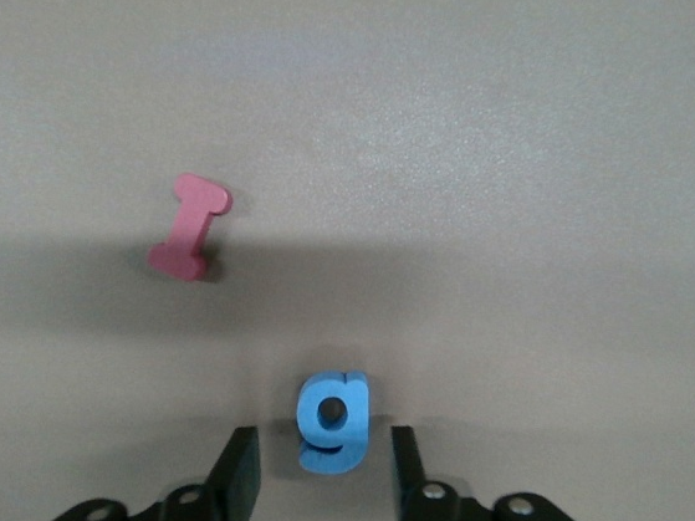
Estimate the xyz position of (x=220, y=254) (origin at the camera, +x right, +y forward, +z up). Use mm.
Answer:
(-41, 156, 2)

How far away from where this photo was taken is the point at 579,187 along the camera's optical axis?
0.514ft

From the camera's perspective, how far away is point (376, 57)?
151 mm

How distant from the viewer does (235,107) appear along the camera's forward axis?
0.152 meters

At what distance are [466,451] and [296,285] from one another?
0.271 feet

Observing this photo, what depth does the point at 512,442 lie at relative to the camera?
164 millimetres

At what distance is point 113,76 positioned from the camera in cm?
15.0

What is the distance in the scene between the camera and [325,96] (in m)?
0.152

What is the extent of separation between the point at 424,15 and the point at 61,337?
0.155 m

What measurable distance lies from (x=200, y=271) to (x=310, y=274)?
0.112 feet

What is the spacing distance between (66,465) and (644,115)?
22.4 cm

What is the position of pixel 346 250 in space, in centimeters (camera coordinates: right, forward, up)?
(0.0, 15.7, 0.3)

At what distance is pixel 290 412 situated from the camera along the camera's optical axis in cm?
16.1

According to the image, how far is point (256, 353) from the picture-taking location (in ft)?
0.521

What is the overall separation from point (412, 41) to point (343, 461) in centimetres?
13.5

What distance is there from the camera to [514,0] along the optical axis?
151 millimetres

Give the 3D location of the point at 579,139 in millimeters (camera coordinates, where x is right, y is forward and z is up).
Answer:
(76, 155, 39)

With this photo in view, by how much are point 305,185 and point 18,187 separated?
90 mm
